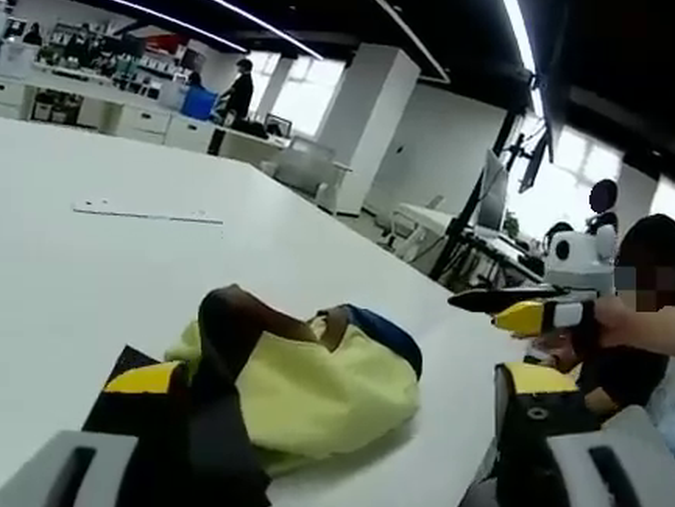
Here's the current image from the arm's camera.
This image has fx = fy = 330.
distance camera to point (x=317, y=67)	5.33 metres.
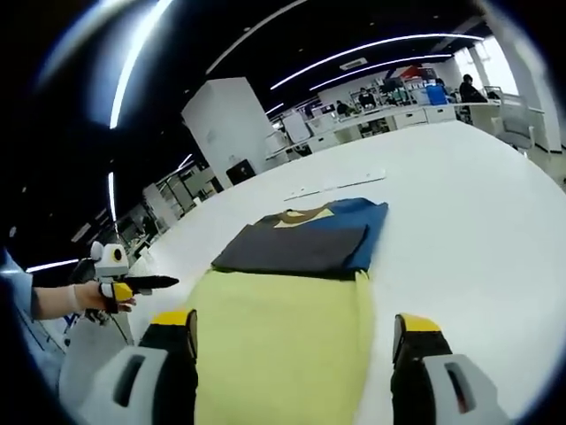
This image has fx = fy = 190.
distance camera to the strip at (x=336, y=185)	0.46 metres.
